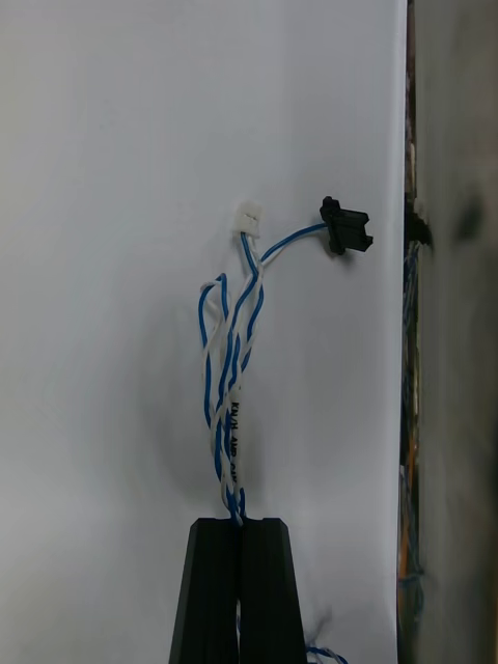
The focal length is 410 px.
Looking through the camera, point <273, 133> is about 0.097 m away.
Point <87, 377> sits 0.110 m from the camera.
Point <244, 52> is at a depth of 0.094 m.
The camera is separated from point <449, 186> by 0.088 m.
The camera's distance to point <443, 451> comes out to 0.101 m.
Straight-line distance, point <433, 349> to point <244, 52>: 0.083 m.
